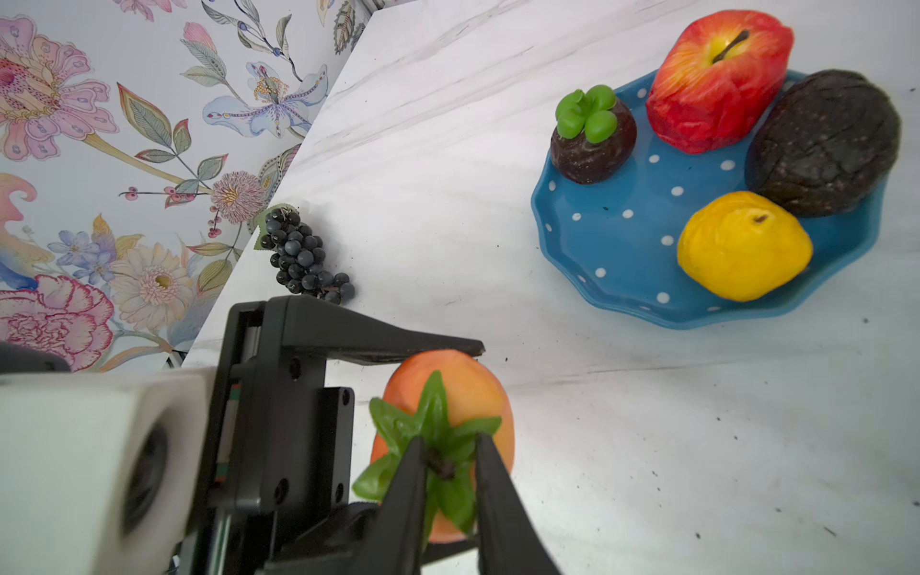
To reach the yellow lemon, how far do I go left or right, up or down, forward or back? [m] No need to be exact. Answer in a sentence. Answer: That's 0.15 meters right, 0.03 meters up and 0.09 meters forward.
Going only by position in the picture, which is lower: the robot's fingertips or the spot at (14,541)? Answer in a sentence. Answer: In the picture, the spot at (14,541) appears lower than the robot's fingertips.
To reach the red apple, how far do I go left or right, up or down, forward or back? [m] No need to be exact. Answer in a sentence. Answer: That's 0.16 meters right, 0.10 meters up and 0.15 meters forward.
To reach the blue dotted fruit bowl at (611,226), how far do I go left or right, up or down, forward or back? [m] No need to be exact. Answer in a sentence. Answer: That's 0.13 meters right, 0.01 meters up and 0.18 meters forward.
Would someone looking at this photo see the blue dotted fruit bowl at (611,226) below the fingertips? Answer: No.
